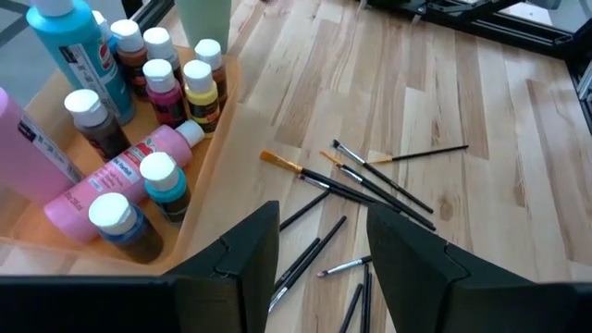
For the white cap at (112, 213) and the blue bottle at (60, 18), the object closer to the fingertips of the gripper is the white cap.
The gripper backs away from the orange tray at (28, 228) by moving to the right.
Considering only the image's vertical axis, the way the blue bottle lies from the orange tray at (28, 228) is up.
